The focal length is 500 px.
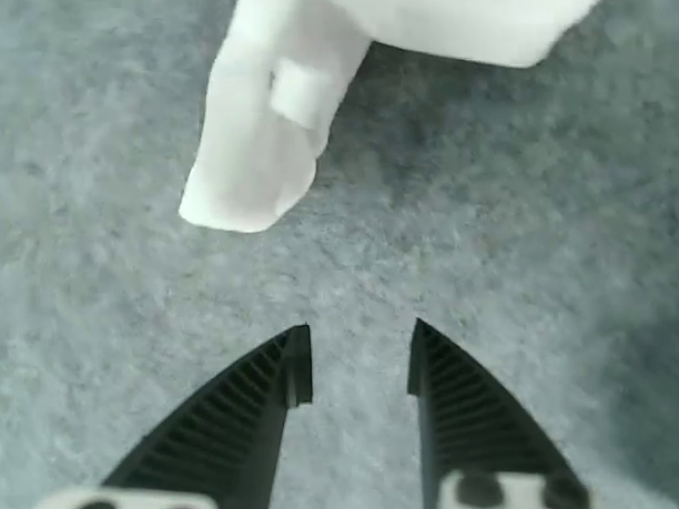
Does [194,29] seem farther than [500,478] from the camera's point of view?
Yes

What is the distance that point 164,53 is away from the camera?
6.61 inches

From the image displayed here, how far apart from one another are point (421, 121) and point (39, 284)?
16.0cm

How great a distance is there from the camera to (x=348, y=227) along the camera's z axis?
0.173 meters

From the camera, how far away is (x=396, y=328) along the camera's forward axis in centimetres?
18.1

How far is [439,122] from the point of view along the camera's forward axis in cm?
16.0

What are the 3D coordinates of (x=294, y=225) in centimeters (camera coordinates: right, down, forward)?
(-1.6, -1.0, 17.6)

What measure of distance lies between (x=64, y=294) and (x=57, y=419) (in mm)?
60

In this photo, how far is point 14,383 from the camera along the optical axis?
216 millimetres

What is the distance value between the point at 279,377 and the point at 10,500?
0.210m

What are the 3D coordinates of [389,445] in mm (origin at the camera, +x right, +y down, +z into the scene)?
(20, 74, 194)

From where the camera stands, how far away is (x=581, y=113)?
0.500ft

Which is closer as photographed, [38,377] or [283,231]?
[283,231]

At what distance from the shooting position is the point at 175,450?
88 mm

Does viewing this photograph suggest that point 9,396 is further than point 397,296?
Yes

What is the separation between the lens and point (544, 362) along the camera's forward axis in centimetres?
17.5

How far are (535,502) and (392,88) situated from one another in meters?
0.124

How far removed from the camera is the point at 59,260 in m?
0.196

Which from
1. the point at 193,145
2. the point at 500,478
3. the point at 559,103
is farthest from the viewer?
the point at 193,145

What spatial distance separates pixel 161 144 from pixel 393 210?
0.277 feet

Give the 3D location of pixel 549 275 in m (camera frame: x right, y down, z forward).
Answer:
(0.070, 0.007, 0.167)

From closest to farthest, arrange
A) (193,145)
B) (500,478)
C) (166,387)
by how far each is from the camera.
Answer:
(500,478) → (193,145) → (166,387)

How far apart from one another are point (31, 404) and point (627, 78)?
25.7 cm
